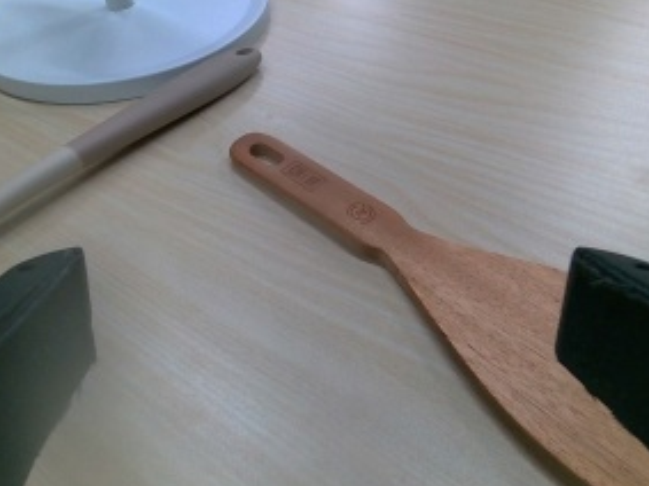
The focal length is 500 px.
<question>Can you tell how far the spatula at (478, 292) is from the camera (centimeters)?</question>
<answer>19 centimeters, roughly.</answer>
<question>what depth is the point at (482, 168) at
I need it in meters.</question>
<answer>It's roughly 0.24 meters from the lens.</answer>
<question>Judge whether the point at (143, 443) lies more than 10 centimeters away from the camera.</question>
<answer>yes</answer>
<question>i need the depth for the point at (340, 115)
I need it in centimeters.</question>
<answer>Depth: 27 centimeters.</answer>
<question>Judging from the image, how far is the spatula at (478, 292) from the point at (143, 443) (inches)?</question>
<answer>I get 5 inches.</answer>
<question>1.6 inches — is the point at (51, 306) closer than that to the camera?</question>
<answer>no</answer>
